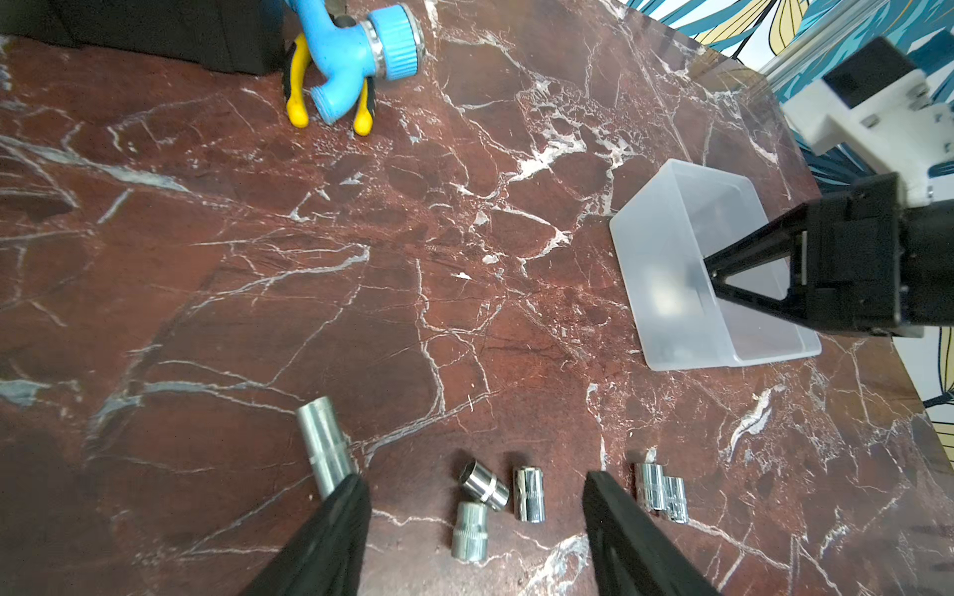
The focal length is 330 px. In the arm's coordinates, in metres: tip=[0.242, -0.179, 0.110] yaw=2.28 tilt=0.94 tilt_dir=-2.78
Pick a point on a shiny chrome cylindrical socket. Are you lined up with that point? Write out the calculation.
Shiny chrome cylindrical socket: pixel (326, 443)
Spot straight below the gripper: (397, 466)
Gap right in the image ≈ -0.038 m
Gap up in the image ≈ 0.011 m
Image right, in the arm's axes = (cos(yaw), sin(yaw)) = (cos(2.28), sin(2.28)) = (-0.651, 0.759)
Image up, in the arm's axes = (-sin(yaw), cos(yaw)) = (-0.759, -0.651)
Move = gap right × image right + gap up × image up = -0.038 × (-0.651, 0.759) + 0.011 × (-0.759, -0.651) = (0.016, -0.036) m
Target = tip + move = (0.242, -0.179) + (0.016, -0.036) = (0.258, -0.215) m
Distance to move = √(0.016² + (-0.036)²) = 0.039 m
Lined up (within 0.02 m)? 0.039 ≥ 0.02, so no
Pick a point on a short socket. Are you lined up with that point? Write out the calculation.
Short socket: pixel (528, 477)
Spot straight below the gripper: (397, 466)
Gap right in the image ≈ 0.072 m
Gap up in the image ≈ -0.007 m
Image right, in the arm's axes = (cos(yaw), sin(yaw)) = (cos(2.28), sin(2.28)) = (-0.651, 0.759)
Image up, in the arm's axes = (-sin(yaw), cos(yaw)) = (-0.759, -0.651)
Move = gap right × image right + gap up × image up = 0.072 × (-0.651, 0.759) + (-0.007) × (-0.759, -0.651) = (-0.042, 0.059) m
Target = tip + move = (0.242, -0.179) + (-0.042, 0.059) = (0.200, -0.120) m
Distance to move = √((-0.042)² + 0.059²) = 0.072 m
Lined up (within 0.02 m)? 0.072 ≥ 0.02, so no
